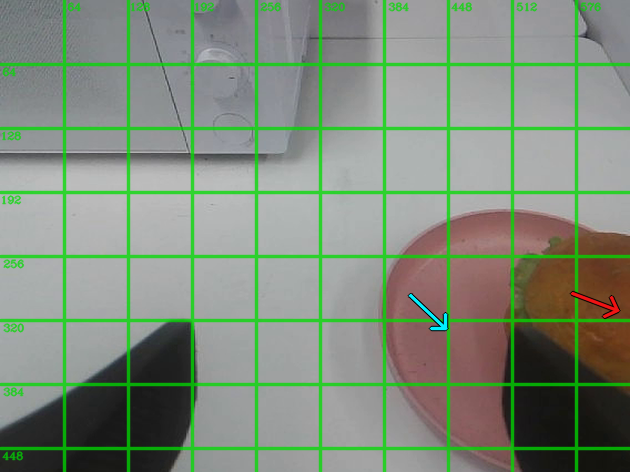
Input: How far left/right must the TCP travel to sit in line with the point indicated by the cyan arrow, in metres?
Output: right 0.069
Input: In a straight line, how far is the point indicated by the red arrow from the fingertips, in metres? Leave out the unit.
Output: 0.210
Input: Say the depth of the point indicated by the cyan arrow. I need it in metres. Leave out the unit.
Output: 0.397
